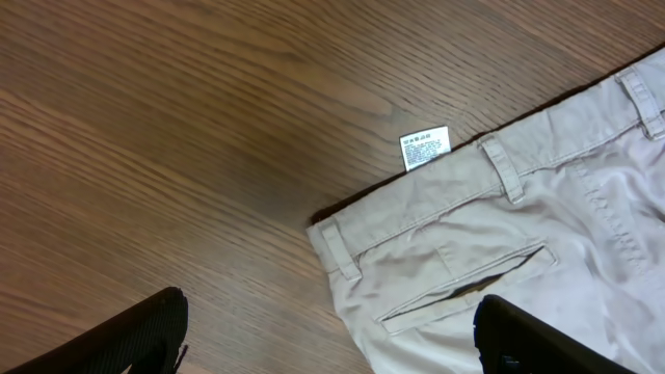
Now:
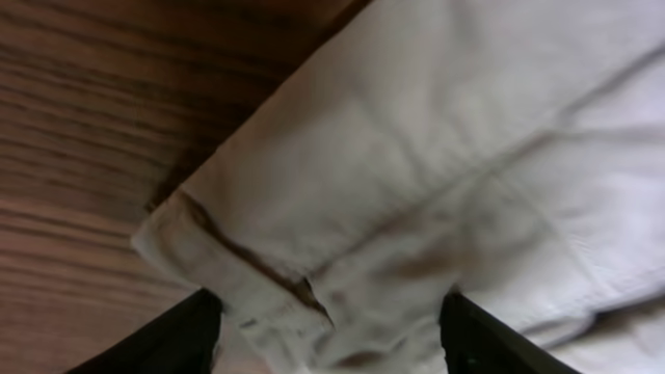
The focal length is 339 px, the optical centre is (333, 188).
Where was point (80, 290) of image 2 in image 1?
[273, 257]
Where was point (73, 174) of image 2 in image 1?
[296, 215]
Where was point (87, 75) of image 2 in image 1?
[315, 190]
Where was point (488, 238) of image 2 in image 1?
[421, 260]
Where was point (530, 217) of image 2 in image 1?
[434, 255]
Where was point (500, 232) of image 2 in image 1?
[424, 258]
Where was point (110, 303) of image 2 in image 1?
[281, 265]
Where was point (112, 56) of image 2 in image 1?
[324, 187]
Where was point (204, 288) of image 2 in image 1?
on the gripper
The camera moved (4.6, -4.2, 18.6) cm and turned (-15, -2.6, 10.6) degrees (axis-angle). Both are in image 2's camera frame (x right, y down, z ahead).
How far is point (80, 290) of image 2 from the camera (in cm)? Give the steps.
In image 1: (273, 257)
Lens distortion: small
With the camera's turn undone = (273, 257) rotated by (15, 2.6, -10.6) degrees = (295, 176)
Disparity in x = 295 − 80 = 215 px
Pixels from centre = 295 − 333 = -38 px
Depth = (focal length × move right − pixels from centre × move ahead) / disparity = (339 × 4.6 − (-38) × 18.6) / 215 = (1559.4 − (-706.8)) / 215 = 2266.2 / 215 = 10.5 cm
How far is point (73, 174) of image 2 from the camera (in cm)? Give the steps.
In image 1: (296, 215)
Lens distortion: small
With the camera's turn undone = (296, 215) rotated by (15, 2.6, -10.6) degrees = (309, 131)
Disparity in x = 309 − 73 = 236 px
Pixels from centre = 309 − 333 = -24 px
Depth = (focal length × move right − pixels from centre × move ahead) / disparity = (339 × 4.6 − (-24) × 18.6) / 236 = (1559.4 − (-446.4)) / 236 = 2005.8 / 236 = 8.5 cm
